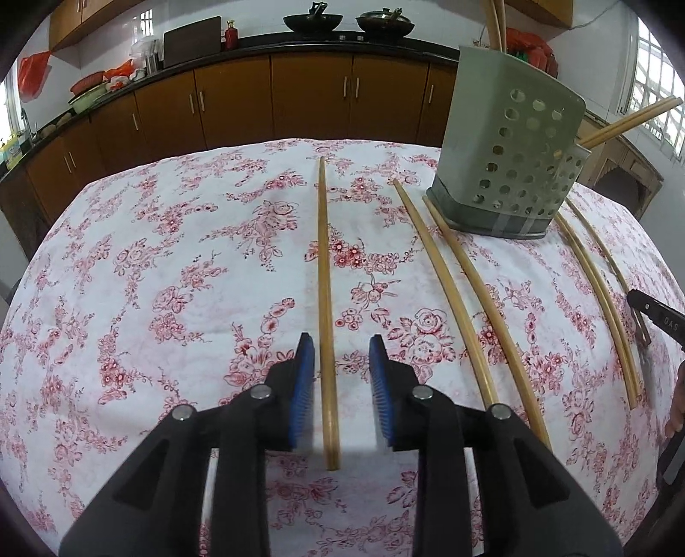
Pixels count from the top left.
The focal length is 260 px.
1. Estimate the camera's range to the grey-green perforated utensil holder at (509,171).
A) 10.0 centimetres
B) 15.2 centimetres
B
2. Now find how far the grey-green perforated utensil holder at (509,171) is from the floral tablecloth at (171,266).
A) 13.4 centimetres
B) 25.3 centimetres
B
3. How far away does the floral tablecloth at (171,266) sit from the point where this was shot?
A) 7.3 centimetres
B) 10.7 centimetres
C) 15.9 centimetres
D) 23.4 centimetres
C
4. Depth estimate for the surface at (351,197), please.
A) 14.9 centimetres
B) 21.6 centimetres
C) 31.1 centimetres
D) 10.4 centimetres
B
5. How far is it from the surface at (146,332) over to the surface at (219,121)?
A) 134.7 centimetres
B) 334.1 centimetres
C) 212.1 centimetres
A
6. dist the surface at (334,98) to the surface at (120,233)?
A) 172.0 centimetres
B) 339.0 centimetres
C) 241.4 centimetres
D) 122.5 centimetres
D
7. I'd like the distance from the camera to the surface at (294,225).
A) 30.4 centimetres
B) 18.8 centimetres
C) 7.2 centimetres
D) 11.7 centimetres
B
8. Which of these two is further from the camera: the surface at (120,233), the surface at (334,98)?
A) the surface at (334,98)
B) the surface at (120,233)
A
